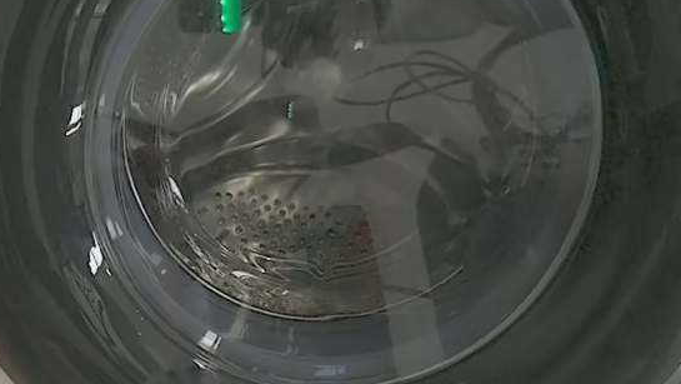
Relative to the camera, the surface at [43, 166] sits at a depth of 12.6 in.
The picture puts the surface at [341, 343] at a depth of 16.1 in.
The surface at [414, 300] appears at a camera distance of 15.7 in.
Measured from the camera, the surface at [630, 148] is 13.5 in away.
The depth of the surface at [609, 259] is 14.1 in.
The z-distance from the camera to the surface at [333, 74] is 14.4 in.
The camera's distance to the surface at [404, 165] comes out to 15.0 in.
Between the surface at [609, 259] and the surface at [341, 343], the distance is 6.3 in.
